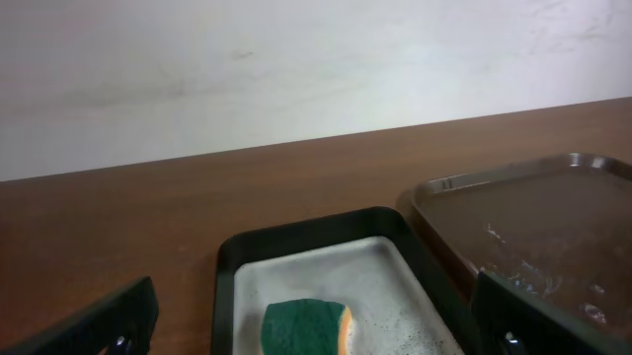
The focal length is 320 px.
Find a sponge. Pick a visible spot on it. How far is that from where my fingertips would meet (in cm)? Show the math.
Where the fingertips would meet: at (314, 291), depth ≈ 9.5 cm
Sponge: at (306, 326), depth ≈ 23.4 cm
Forward = object depth - fingertip depth = 23.4 - 9.5 = 13.9 cm
Right of the fingertips ≈ -0.7 cm
Down from the fingertips ≈ 7.5 cm
Distance = sqrt(forward^2 + right^2 + down^2) = sqrt(13.9^2 + (-0.7)^2 + 7.5^2) = 15.8 cm
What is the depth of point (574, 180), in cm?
42.7
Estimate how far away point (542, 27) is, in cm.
59.4
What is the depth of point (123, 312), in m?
0.079
